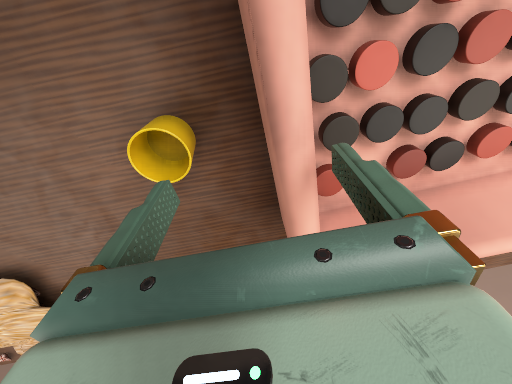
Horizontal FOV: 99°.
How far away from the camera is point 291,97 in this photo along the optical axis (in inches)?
5.55

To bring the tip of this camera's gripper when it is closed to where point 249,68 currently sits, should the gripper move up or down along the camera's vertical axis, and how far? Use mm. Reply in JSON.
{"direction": "up", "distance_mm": 136}

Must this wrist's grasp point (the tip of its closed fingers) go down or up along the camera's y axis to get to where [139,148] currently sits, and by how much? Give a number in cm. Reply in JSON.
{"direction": "up", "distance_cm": 4.2}

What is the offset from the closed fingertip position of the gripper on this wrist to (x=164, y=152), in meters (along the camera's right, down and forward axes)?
(-0.123, -0.043, 0.151)

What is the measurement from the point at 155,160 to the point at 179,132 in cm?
6.9

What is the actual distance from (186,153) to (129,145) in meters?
0.08

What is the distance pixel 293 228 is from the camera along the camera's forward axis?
0.22 metres

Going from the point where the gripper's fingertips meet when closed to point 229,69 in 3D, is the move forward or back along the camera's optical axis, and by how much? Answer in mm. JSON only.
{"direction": "forward", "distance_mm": 108}

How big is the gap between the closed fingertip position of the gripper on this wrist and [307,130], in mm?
53

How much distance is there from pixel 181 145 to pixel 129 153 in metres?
0.07

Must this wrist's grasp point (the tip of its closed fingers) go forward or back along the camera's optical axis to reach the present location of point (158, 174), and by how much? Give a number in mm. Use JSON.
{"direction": "forward", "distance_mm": 127}

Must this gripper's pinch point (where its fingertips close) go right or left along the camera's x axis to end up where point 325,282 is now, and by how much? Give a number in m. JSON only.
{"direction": "right", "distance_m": 0.020}

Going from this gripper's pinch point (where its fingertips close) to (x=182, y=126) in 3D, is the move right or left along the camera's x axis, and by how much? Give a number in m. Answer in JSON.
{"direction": "left", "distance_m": 0.087}

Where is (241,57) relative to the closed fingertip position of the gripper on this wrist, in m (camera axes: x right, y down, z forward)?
(-0.013, -0.144, 0.102)

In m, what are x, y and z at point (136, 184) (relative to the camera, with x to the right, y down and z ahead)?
(-0.184, -0.012, 0.338)

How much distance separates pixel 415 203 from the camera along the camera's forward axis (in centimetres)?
8.3

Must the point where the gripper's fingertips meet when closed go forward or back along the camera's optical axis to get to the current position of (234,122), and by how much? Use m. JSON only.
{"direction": "forward", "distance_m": 0.144}

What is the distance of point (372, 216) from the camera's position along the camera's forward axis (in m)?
0.10

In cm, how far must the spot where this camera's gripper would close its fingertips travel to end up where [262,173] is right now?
19.5

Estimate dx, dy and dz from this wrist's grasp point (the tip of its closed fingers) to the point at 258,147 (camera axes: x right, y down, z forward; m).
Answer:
(0.008, -0.053, 0.168)
